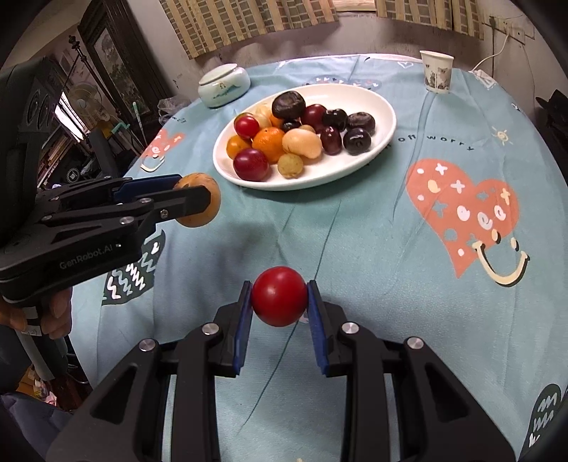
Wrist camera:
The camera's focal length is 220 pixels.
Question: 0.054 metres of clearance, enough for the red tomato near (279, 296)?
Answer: yes

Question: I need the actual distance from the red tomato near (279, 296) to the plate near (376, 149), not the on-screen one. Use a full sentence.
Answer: Measured point to point, the red tomato near (279, 296) and the plate near (376, 149) are 16.8 centimetres apart.

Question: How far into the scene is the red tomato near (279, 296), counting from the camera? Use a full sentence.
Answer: From the lens, the red tomato near (279, 296) is about 10.3 centimetres away.

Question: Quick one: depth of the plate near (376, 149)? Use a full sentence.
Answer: Seen from the camera, the plate near (376, 149) lies at a depth of 18.7 centimetres.

